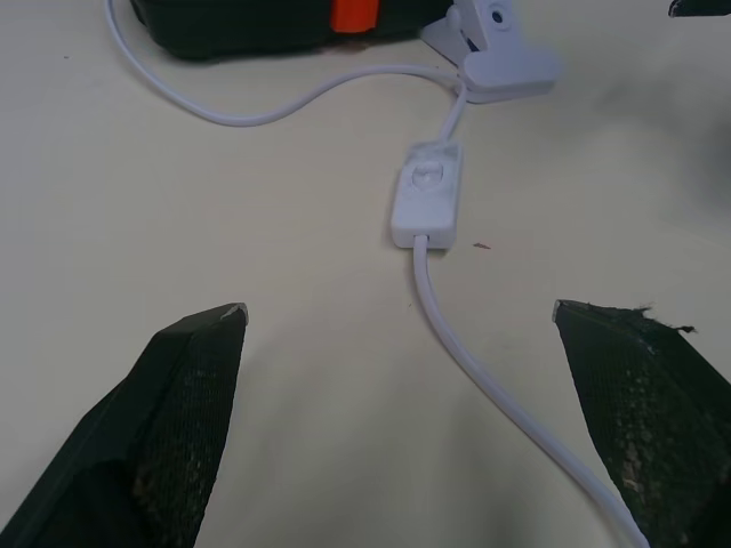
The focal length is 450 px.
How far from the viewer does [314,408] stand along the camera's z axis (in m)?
0.138

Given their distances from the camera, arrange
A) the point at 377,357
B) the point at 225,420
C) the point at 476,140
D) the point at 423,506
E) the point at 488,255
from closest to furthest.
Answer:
1. the point at 225,420
2. the point at 423,506
3. the point at 377,357
4. the point at 488,255
5. the point at 476,140

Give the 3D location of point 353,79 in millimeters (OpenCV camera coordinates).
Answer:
(-7, -122, 277)

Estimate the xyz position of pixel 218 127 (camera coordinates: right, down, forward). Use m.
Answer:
(-0.077, -0.078, 0.234)

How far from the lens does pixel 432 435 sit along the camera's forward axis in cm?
13.8

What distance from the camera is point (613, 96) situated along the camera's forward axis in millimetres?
285

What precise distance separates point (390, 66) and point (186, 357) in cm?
26.4

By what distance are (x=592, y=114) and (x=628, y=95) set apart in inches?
1.65

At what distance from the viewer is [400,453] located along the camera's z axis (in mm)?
133

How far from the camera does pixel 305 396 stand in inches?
5.53

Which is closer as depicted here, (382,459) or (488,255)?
(382,459)

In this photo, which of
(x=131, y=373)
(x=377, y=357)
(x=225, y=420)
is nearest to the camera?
(x=131, y=373)

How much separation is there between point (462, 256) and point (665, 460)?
0.127 metres

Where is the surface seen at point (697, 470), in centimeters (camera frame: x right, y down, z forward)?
(4.5, 2.7, 6.1)

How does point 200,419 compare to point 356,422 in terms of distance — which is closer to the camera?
point 200,419

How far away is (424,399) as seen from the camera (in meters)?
0.145

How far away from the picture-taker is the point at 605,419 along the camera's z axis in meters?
0.082

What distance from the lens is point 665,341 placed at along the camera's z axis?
2.84 inches

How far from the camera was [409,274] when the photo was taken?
180 mm

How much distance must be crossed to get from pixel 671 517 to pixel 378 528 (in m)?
0.074

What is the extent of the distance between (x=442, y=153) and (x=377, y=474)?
13.2 centimetres

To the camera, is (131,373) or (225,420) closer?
(131,373)

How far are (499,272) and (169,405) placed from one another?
0.146m
